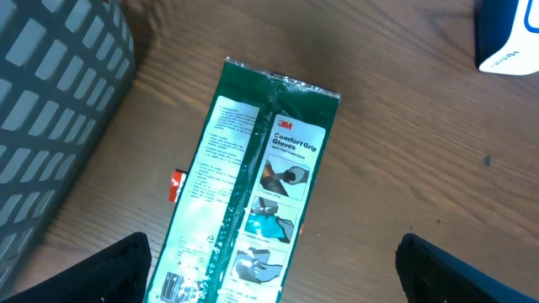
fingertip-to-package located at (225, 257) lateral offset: Left: 4.8cm.
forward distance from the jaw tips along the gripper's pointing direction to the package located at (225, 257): 13.6cm.
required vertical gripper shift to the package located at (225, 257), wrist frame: Down: 15.2cm.
